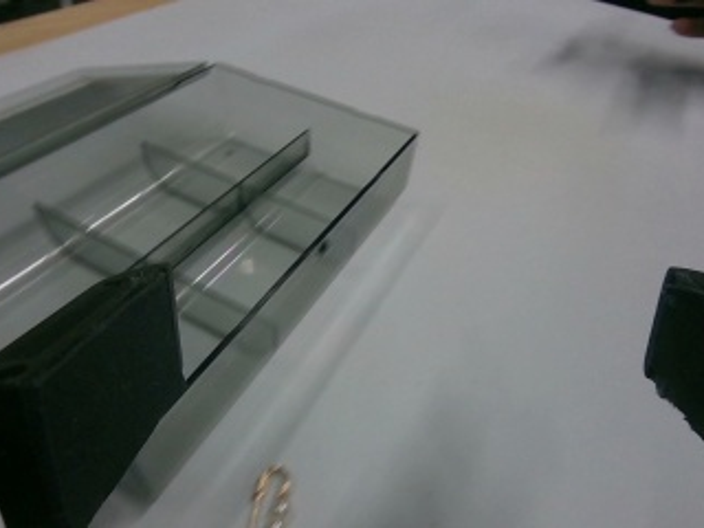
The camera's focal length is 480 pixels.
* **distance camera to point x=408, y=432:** 17 cm
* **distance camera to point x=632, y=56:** 47 cm
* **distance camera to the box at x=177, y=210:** 24 cm
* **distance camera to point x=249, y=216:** 24 cm
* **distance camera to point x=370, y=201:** 21 cm
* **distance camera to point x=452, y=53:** 42 cm
